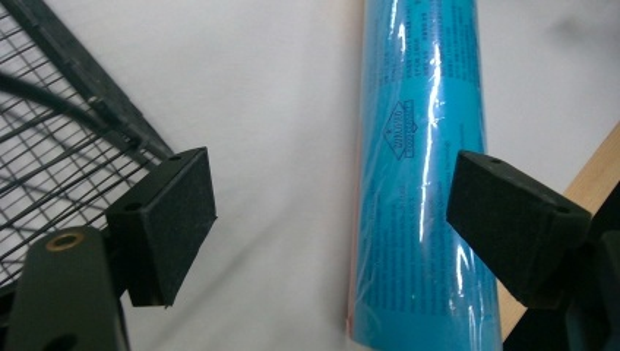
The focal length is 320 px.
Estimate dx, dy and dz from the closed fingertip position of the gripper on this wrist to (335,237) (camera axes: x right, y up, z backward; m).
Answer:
(0.004, -0.026, -0.060)

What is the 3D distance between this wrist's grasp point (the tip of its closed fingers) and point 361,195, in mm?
31

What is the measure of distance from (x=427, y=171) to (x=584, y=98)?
16.8 cm

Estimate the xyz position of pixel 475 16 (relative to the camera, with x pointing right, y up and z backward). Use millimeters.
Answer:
(81, 77, -153)

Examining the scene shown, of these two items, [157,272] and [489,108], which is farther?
[489,108]

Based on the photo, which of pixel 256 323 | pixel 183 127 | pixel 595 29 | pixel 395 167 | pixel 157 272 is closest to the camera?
pixel 157 272

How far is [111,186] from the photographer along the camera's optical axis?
6.19 inches

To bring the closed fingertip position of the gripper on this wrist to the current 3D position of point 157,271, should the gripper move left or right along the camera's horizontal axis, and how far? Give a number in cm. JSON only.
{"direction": "left", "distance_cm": 4.4}

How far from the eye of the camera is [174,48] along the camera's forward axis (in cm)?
19.0

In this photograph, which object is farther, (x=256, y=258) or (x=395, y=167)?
(x=256, y=258)

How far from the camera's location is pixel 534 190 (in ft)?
0.24

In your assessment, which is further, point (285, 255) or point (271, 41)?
point (271, 41)

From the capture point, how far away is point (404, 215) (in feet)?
0.40

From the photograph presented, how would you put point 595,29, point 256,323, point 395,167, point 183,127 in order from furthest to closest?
point 595,29, point 183,127, point 256,323, point 395,167

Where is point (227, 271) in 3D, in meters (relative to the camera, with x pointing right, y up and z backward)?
(-0.043, -0.049, -0.164)

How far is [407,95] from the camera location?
0.445 feet

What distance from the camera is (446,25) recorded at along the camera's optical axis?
0.14m

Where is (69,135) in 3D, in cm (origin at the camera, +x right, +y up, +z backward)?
(-12.8, 2.2, -16.8)

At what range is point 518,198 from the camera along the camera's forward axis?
0.246ft

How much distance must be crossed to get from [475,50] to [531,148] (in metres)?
0.09

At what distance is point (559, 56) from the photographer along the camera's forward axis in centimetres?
21.6

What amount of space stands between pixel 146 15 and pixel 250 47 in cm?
6.6

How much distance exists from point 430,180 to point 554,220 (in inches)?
2.26

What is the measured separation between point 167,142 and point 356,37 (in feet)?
0.43

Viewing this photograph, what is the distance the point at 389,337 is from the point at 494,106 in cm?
15.9

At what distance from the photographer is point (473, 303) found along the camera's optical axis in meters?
0.11

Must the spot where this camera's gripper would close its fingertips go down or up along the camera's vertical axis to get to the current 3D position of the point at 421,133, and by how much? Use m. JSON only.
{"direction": "up", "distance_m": 0.024}
